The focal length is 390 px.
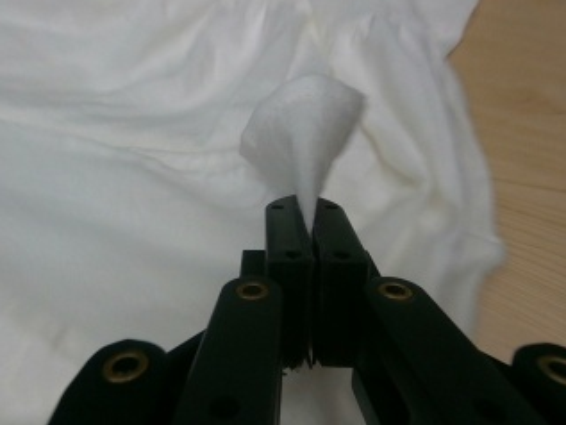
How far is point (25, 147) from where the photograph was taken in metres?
0.24

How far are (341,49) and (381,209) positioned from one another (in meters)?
0.14

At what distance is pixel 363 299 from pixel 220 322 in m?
0.03

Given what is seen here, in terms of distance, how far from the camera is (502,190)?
21.3 cm

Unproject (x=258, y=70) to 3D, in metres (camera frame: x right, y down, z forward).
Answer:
(-0.018, -0.101, 0.275)

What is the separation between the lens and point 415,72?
0.878 ft

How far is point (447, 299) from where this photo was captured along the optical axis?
0.583ft

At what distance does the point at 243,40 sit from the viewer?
294mm

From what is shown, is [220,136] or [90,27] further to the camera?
[90,27]

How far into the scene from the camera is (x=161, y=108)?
0.851 ft

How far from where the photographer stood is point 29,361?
170 millimetres

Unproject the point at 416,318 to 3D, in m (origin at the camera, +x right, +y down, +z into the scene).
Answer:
(0.023, 0.018, 0.067)

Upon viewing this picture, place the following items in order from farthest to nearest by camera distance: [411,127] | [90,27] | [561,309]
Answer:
1. [90,27]
2. [411,127]
3. [561,309]

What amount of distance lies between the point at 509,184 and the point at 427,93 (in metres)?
0.08

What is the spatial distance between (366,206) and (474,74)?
0.439 ft

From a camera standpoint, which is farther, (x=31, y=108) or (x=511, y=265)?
(x=31, y=108)

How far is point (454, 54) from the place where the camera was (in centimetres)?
27.9
